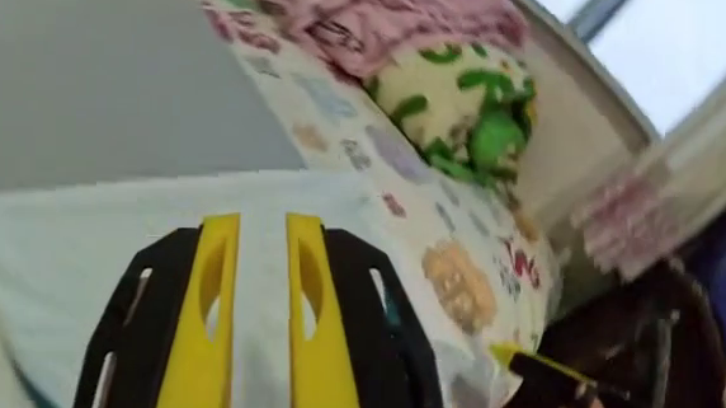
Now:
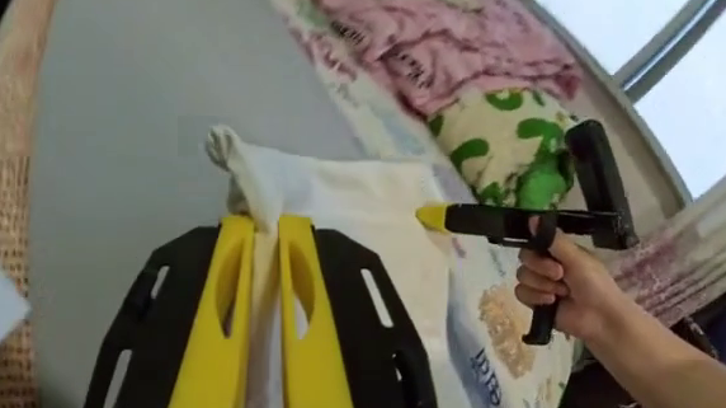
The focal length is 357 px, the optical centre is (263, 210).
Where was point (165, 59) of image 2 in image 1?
[57, 59]
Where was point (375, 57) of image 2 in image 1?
[300, 28]
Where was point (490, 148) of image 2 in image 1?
[430, 103]
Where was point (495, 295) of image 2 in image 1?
[442, 251]
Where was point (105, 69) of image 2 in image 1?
out of view
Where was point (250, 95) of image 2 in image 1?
[144, 81]
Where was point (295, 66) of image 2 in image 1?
[212, 49]
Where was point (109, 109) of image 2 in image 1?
out of view
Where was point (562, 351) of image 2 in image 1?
[531, 301]
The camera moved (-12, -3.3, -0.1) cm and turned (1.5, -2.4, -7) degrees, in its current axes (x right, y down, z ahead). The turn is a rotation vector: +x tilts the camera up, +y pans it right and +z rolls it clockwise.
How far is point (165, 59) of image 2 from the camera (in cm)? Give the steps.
Match in image 1: (57, 59)
Lens distortion: too large to triangulate
Estimated depth ≈ 47.8 cm
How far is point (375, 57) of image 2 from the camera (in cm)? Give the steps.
Match in image 1: (300, 28)
Lens distortion: too large to triangulate
Estimated depth ≈ 100.9 cm
